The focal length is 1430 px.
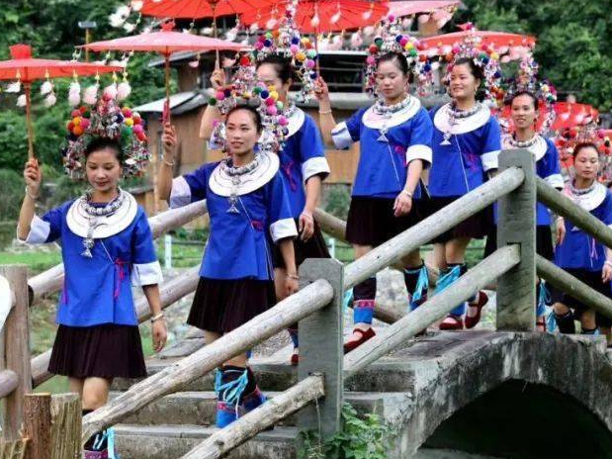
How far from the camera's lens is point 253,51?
7.61 m

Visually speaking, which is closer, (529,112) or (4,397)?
(4,397)

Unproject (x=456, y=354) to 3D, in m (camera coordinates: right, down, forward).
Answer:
(0.78, 0.65, 7.43)

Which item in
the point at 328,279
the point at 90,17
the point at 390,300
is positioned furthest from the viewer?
the point at 90,17

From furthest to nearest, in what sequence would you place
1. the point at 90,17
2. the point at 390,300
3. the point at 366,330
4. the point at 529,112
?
the point at 90,17
the point at 390,300
the point at 529,112
the point at 366,330

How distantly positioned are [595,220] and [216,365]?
3.79 metres

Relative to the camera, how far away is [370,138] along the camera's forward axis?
8.21 m

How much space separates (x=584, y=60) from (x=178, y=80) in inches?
392

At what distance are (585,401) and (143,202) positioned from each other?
22.2 meters

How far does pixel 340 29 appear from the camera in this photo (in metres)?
9.24

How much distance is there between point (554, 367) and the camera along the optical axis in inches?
333

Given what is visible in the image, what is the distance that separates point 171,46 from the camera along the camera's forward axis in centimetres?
793

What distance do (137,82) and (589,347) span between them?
91.5ft

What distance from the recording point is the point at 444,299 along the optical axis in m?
7.30

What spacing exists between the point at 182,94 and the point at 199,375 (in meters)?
27.9

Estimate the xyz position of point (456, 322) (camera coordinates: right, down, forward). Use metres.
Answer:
(0.90, 0.56, 8.57)

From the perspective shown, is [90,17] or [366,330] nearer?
[366,330]

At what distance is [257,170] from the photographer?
7.18 m

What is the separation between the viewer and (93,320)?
6477mm

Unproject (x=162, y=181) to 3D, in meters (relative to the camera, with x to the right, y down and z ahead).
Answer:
(-0.72, -0.24, 7.22)

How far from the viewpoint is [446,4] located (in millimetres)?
9634

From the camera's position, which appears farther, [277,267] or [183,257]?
[183,257]

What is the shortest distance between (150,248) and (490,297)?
18835 millimetres
